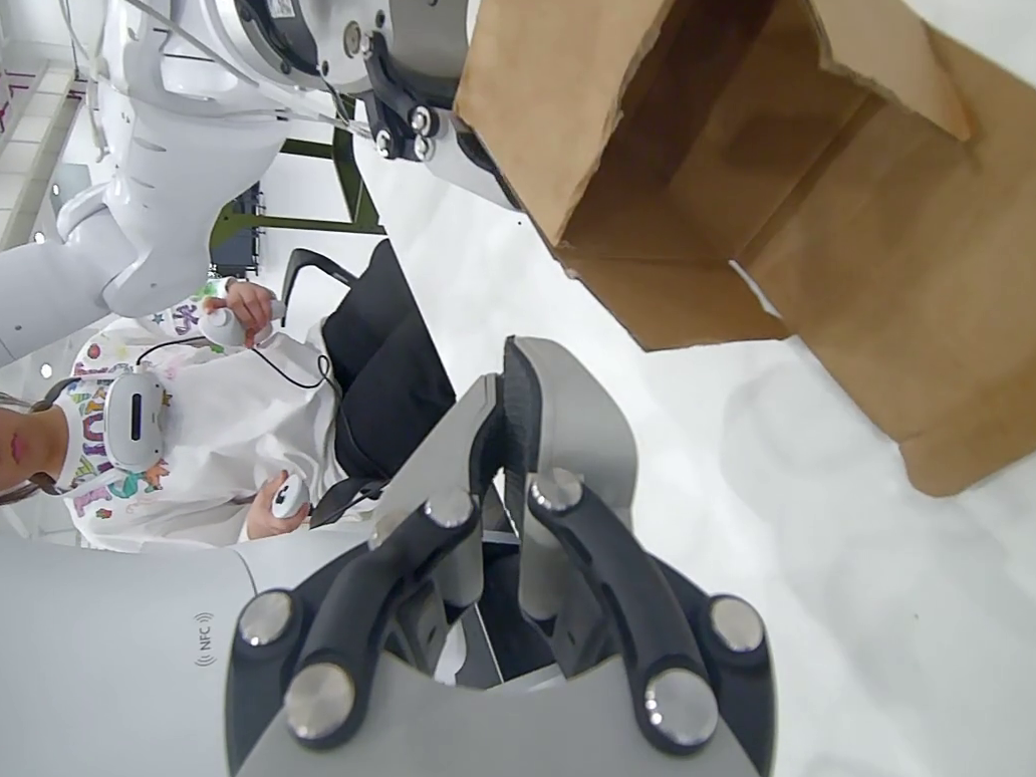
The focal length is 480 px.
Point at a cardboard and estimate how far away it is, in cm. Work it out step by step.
Position in the image: (934, 290)
Endpoints: (677, 346), (919, 20)
Size in pixels = √((919 - 677)² + (346 - 20)²) = 406 px
Actual size ≈ 9.8 cm
Depth = focal length · actual size / size in pixels = 480 · 9.8 / 406 = 11.6 cm
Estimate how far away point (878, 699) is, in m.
0.138
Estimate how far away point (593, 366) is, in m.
0.247
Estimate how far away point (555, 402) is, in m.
0.095
